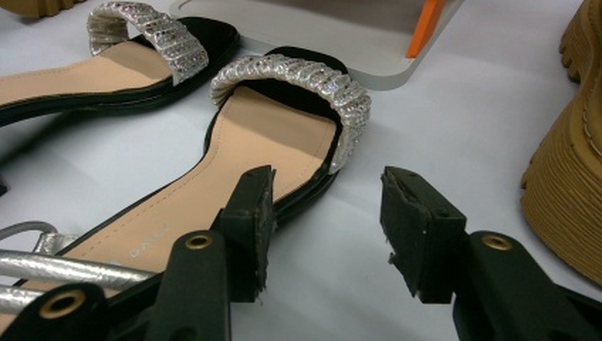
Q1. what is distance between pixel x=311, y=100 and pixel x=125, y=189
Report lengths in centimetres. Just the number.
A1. 11.9

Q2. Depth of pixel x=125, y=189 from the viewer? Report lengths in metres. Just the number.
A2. 0.175

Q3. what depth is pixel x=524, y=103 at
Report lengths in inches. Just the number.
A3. 7.8

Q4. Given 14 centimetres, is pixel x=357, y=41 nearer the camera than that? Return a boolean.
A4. False

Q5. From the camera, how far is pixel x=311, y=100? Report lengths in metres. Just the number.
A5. 0.182

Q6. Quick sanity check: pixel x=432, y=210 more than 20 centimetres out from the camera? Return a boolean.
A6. False

